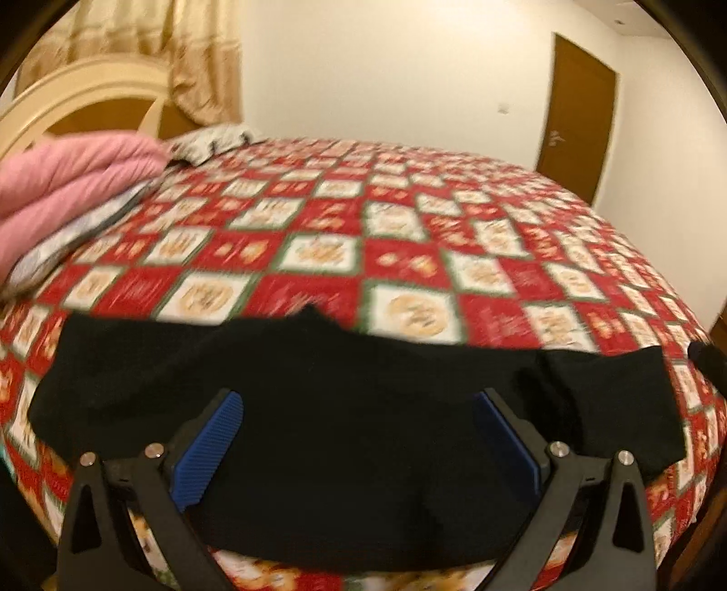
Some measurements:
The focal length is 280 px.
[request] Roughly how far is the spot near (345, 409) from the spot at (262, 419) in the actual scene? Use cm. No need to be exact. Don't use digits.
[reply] five centimetres
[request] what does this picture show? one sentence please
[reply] a gripper with blue pads is in front of a dark piece of clothing spread on a bed with a patterned checkered cover, in a room with pale walls and a brown door.
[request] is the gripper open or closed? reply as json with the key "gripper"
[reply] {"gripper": "open"}
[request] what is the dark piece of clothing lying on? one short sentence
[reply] it's lying on the bed with the red and white checkered cover.
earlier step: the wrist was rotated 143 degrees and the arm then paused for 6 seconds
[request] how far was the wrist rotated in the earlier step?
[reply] 143 degrees
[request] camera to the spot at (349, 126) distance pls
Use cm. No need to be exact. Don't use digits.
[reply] one hundred eighty-two centimetres
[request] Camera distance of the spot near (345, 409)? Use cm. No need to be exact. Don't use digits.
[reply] sixteen centimetres
